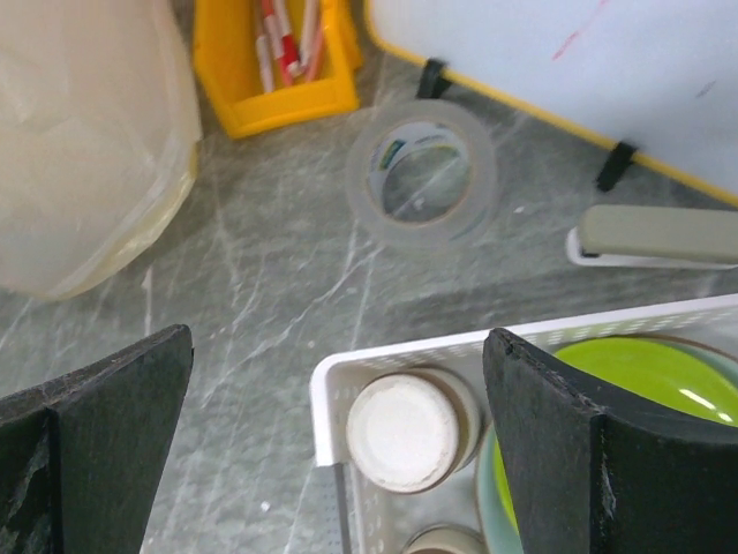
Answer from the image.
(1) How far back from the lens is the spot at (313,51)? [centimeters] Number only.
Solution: 44.4
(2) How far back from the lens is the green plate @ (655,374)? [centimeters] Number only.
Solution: 30.8
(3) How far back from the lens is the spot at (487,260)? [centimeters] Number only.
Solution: 37.7
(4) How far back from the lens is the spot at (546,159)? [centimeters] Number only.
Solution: 37.7
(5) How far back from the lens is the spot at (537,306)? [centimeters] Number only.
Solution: 36.0
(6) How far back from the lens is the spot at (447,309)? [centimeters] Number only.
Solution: 37.8
